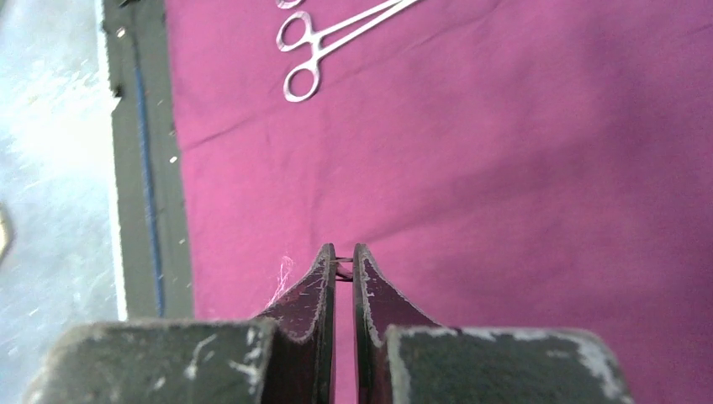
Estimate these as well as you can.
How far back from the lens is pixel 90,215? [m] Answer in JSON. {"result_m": 0.401}
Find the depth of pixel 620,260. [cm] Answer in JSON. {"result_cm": 16.9}
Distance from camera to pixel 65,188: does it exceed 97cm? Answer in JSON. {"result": false}
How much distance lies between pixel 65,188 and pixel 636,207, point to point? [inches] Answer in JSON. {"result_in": 21.7}
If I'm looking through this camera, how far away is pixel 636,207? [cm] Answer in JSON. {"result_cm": 16.7}
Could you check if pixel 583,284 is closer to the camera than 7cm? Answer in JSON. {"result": false}
